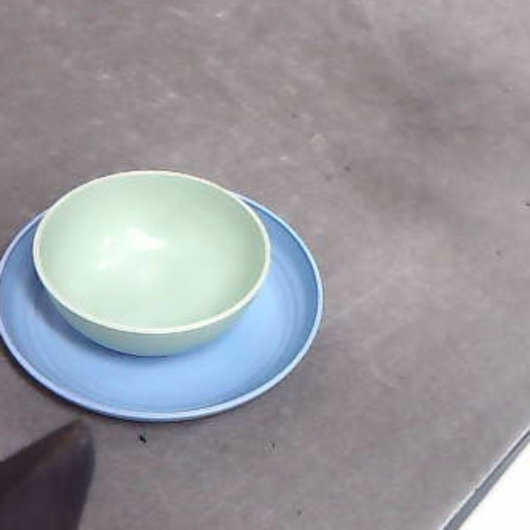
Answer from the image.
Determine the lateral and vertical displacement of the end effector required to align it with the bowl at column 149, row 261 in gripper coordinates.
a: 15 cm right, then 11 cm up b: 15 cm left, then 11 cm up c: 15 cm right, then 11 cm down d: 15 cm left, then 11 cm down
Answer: d
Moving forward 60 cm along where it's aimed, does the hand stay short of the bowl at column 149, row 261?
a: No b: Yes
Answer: a
